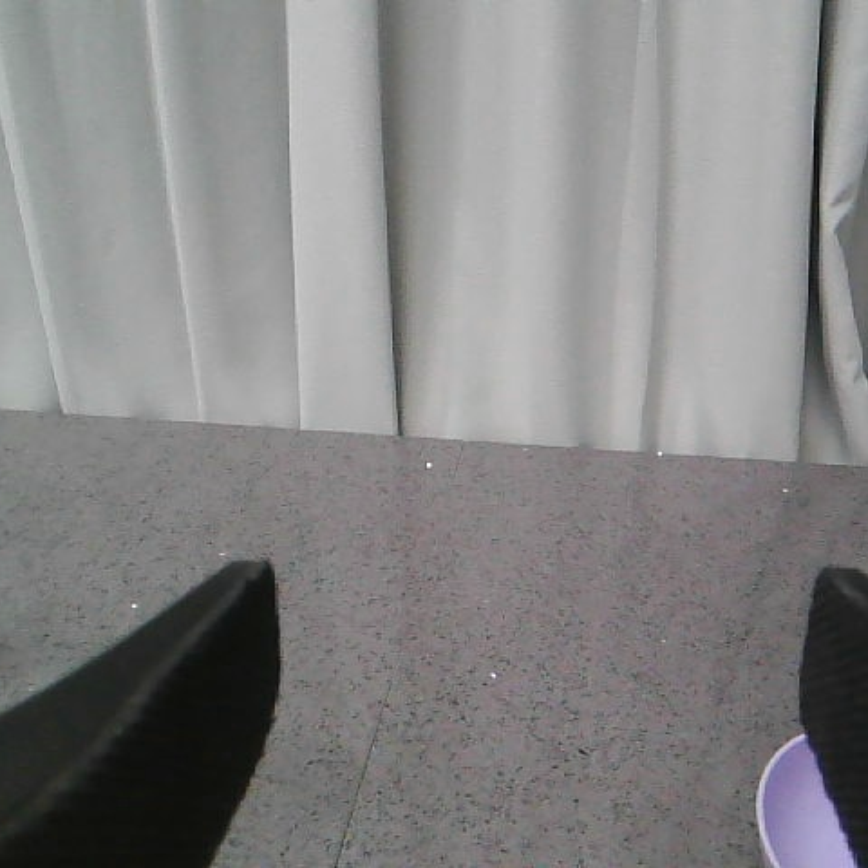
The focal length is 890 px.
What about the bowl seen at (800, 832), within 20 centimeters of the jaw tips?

No.

